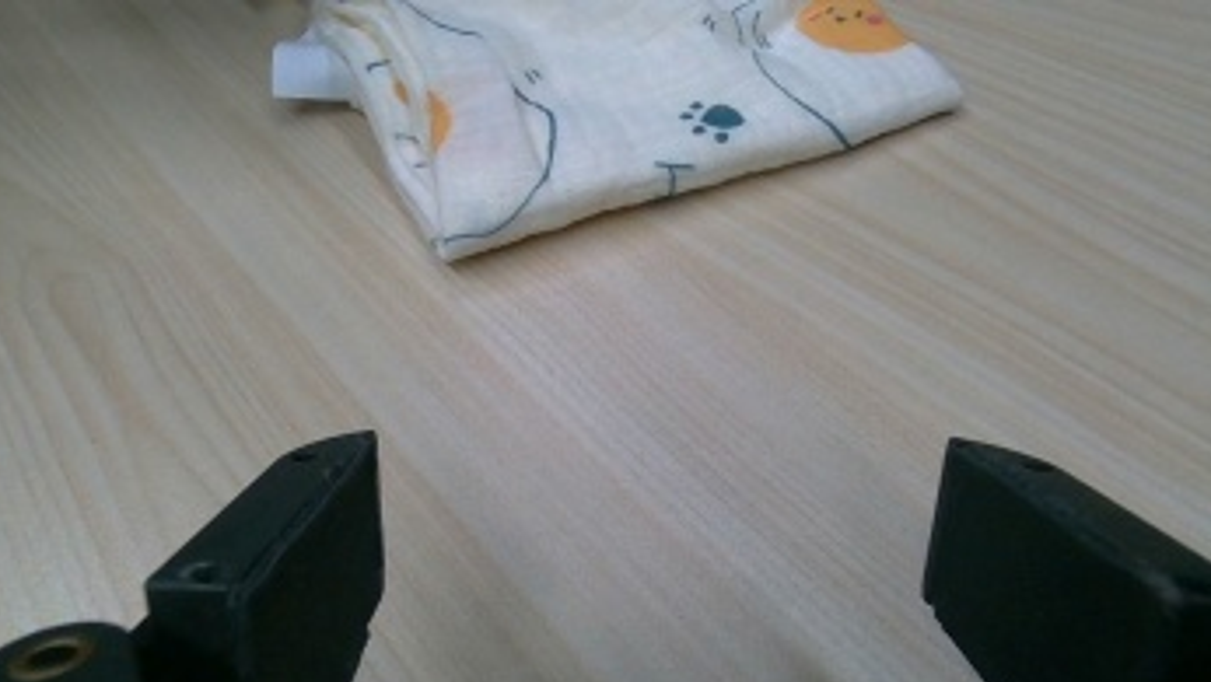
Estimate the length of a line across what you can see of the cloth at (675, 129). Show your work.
Real size ≈ 13.5 cm
Endpoints: (372, 129), (897, 129)
Apparent size = 897 - 372 = 525 px
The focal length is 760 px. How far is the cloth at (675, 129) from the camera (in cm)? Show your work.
Distance from the camera = focal length * real size / apparent size = 760 * 13.5 / 525 = 19.5 cm
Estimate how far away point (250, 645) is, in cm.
6.3
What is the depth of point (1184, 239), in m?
0.172
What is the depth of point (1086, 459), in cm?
14.2
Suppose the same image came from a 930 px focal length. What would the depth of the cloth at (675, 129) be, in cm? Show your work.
Distance from the camera = focal length * real size / apparent size = 930 * 13.5 / 525 = 23.9 cm
